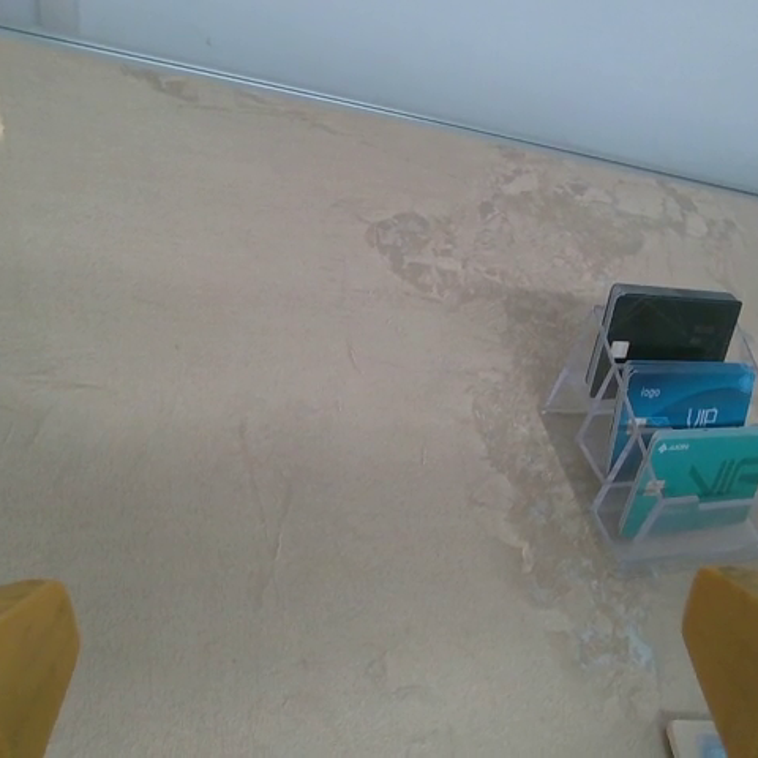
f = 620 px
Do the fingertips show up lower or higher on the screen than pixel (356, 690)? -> The fingertips are higher in the picture.
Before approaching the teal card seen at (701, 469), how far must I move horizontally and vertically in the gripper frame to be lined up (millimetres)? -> Move the gripper 162 mm right and 101 mm down.
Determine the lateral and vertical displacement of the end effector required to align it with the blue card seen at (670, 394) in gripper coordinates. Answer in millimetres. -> The sideways and vertical offset from the gripper's axis to the blue card seen at (670, 394) is 147 mm right and 69 mm down.
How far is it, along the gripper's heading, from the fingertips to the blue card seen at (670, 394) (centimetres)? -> That'd be 19.9 cm.
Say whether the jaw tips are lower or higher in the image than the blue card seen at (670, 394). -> The jaw tips are lower in the image.
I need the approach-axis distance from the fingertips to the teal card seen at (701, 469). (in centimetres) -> Roughly 18.1 cm.
